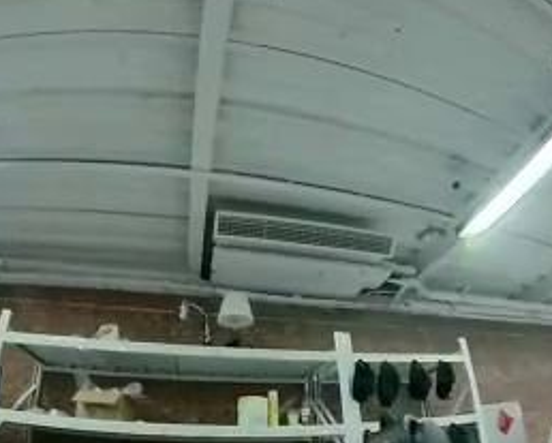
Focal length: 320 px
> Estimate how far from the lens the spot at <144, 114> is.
~69 in
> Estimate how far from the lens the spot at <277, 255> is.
~89 in
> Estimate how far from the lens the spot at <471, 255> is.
~116 in
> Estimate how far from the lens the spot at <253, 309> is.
~103 in
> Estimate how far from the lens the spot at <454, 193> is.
~90 in
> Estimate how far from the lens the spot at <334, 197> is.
~91 in
